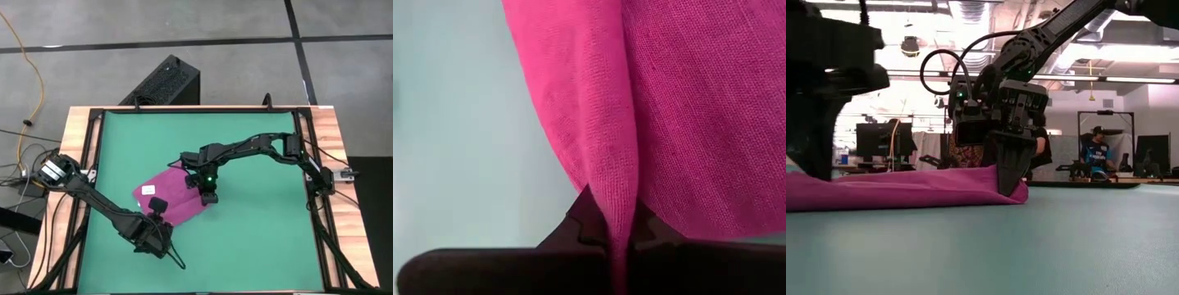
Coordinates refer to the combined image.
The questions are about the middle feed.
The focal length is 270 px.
Query: Which is nearer to us in this shot, the towel located at (613, 185) or the surface at (556, 97)?
Result: The towel located at (613, 185).
Query: Is the surface at (532, 158) further away from the camera than the surface at (674, 49)?
Result: Yes.
Query: Determine whether the surface at (433, 203) is positioned at a distance of less than 6 inches from the camera.
Result: No.
Query: depth from camera for the surface at (638, 228)
Result: ~2.7 inches.
Query: Give the depth of the surface at (488, 144) relative to the camera.
Result: ~8.1 inches.
